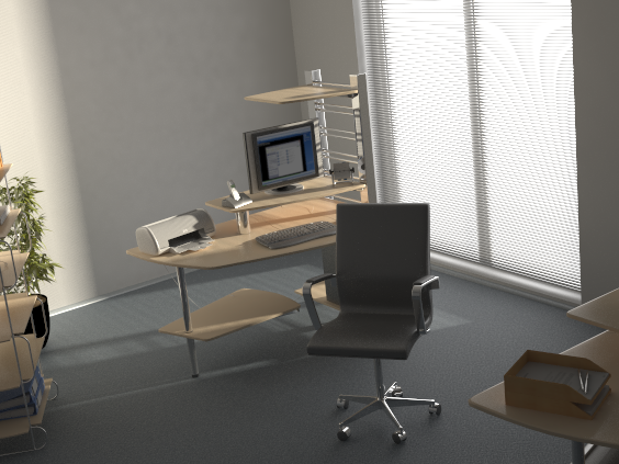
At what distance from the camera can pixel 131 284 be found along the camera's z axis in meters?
7.27

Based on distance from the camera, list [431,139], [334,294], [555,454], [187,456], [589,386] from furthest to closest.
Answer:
[431,139], [334,294], [187,456], [555,454], [589,386]

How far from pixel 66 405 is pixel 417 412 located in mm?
1978

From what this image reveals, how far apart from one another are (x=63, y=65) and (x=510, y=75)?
3015 mm

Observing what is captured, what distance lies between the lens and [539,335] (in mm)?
5717

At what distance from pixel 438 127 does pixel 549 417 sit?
3659 millimetres

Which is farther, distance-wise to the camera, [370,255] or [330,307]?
[330,307]

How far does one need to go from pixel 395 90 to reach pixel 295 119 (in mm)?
1167

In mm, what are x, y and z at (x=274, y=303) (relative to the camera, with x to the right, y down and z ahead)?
(-207, 428, 5895)

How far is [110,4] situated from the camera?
22.2 ft

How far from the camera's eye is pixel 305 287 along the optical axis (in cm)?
468

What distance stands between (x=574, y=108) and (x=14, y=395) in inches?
136

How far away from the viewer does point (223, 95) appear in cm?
743

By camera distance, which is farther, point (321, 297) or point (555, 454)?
point (321, 297)

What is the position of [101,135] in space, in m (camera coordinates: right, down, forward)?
(-1.47, -0.69, 6.92)

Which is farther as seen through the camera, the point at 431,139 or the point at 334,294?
the point at 431,139

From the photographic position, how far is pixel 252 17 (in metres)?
7.46

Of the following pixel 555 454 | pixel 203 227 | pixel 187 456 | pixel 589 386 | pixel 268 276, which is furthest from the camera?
pixel 268 276

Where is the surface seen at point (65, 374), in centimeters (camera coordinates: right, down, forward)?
(-146, 85, 592)

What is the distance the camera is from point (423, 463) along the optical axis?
4511 mm

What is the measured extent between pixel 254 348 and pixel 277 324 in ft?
1.23

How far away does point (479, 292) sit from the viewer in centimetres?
648

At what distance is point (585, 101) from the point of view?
551cm
